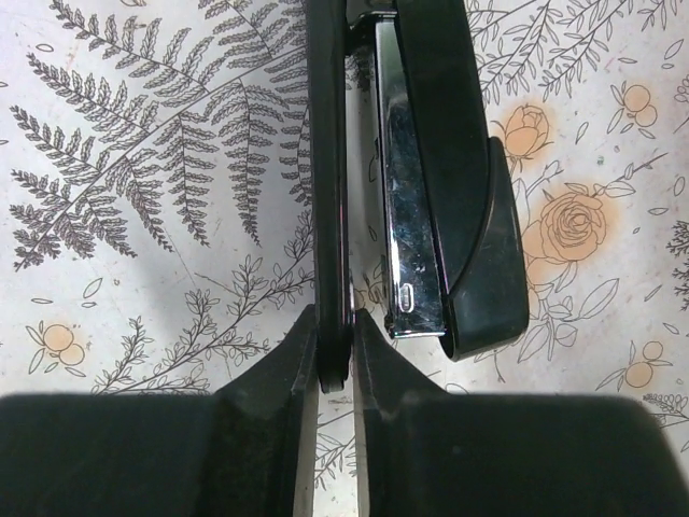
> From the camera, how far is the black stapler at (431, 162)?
I'd estimate 4.7 in.
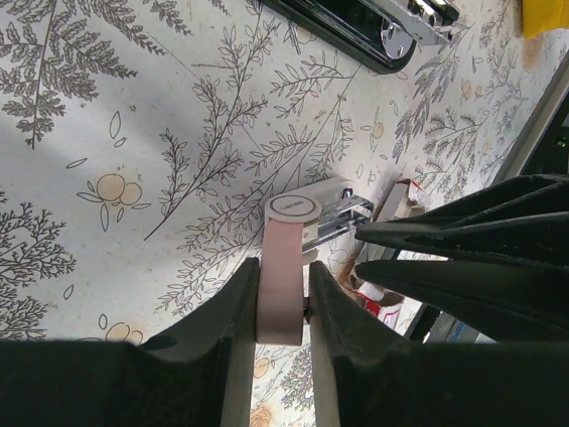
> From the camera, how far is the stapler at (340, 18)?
I'd estimate 6.8 in.
